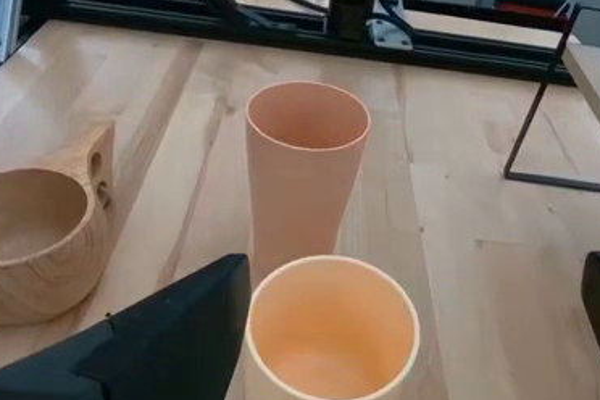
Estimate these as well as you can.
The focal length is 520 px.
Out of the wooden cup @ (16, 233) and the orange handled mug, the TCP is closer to the orange handled mug.
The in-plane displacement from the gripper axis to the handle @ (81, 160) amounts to 204 mm left and 52 mm down.
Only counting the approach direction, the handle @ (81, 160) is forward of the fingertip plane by 238 mm.
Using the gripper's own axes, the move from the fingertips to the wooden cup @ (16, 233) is 248 mm left, 98 mm down and 220 mm forward.
